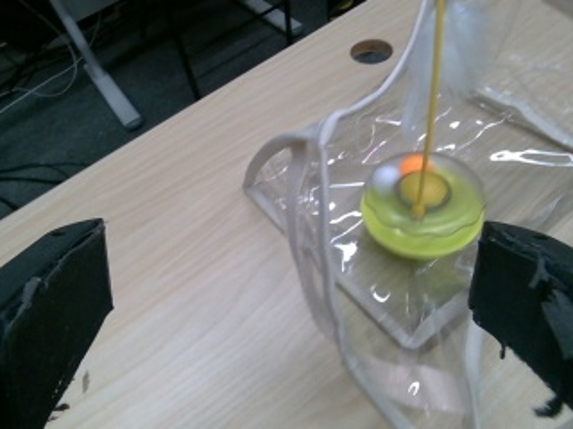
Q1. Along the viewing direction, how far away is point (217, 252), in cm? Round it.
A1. ~35 cm

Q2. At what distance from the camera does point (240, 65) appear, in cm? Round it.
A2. ~153 cm

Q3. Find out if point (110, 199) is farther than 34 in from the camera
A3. No

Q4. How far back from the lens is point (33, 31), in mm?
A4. ~1649 mm

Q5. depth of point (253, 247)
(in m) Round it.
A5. ~0.35 m

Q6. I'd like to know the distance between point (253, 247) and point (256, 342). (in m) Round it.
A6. ~0.08 m

